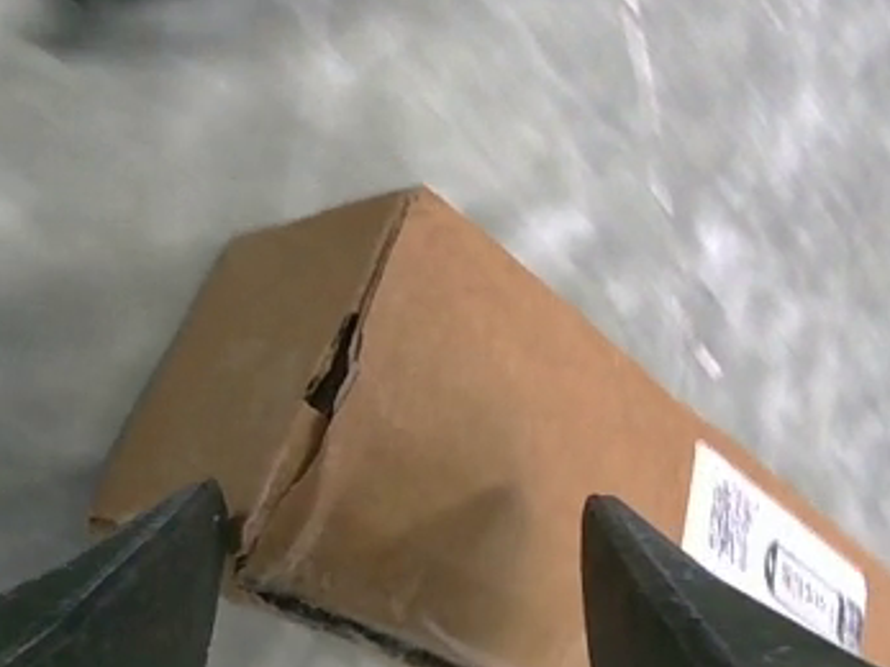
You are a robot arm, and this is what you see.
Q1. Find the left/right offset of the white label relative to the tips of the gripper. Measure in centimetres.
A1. Right by 7.1 cm.

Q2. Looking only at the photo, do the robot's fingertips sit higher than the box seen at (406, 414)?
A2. No.

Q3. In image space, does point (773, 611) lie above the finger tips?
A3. No.

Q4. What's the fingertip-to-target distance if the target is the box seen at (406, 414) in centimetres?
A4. 1.9 cm.

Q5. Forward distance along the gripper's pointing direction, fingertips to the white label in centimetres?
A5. 3.4 cm.

